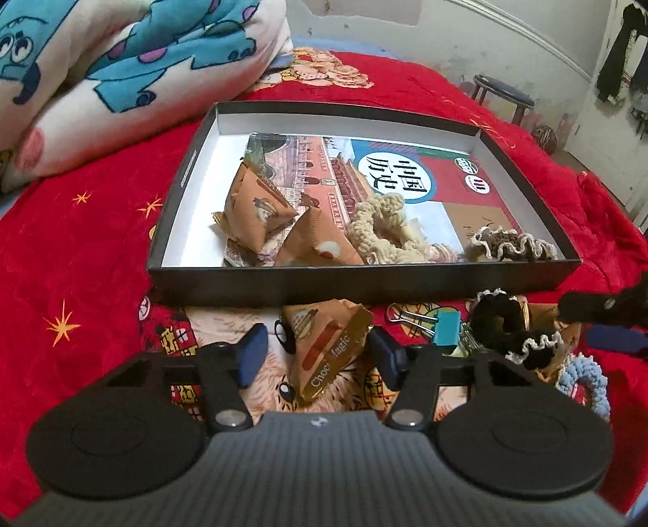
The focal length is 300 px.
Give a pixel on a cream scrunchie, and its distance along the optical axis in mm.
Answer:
[385,231], 215 mm

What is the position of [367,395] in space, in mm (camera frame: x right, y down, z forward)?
(26, 74, 149)

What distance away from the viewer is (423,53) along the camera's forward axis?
43.27 inches

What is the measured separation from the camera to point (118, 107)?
0.801 ft

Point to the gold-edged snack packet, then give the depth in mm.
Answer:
(325, 342), 131 mm

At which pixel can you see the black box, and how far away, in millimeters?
[364,284], 168 millimeters

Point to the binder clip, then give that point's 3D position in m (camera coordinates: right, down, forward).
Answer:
(441, 328), at (0.075, 0.044, 0.174)

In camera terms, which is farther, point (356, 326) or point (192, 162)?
point (192, 162)

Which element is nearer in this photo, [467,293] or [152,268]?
[152,268]

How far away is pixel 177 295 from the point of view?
161mm

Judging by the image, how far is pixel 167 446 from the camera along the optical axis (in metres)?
0.05

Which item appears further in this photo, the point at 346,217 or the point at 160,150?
the point at 160,150

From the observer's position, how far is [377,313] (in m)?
0.18

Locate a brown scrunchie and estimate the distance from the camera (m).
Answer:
[510, 245], 0.175 m

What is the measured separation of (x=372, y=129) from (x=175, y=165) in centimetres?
21.3

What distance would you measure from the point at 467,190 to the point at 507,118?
6.121 feet

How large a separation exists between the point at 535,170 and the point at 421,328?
0.987 ft

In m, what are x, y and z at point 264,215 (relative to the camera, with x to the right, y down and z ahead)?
(-0.034, -0.026, 0.182)

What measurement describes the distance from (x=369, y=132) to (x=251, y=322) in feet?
0.81

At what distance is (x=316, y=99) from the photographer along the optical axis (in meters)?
0.39

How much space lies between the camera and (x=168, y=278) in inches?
5.88

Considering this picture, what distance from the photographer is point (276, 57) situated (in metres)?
0.46
